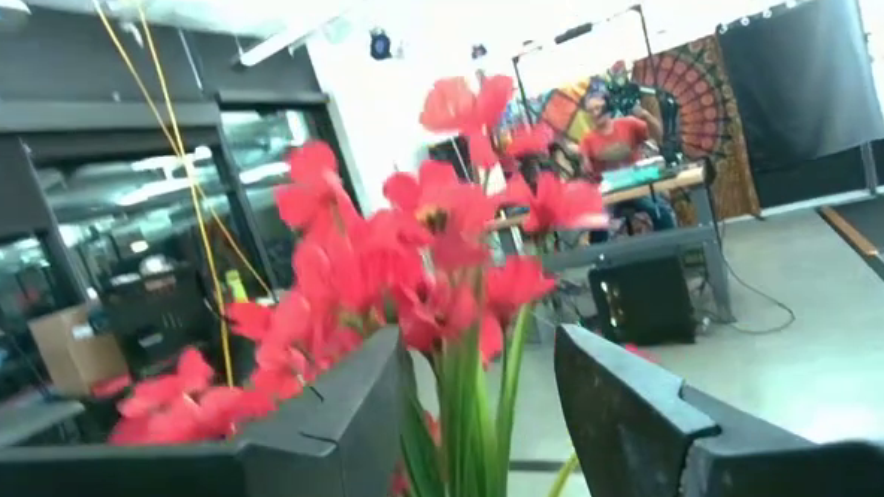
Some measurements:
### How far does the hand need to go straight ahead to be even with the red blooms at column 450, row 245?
4.5 cm

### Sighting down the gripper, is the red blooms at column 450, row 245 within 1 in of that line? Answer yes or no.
yes

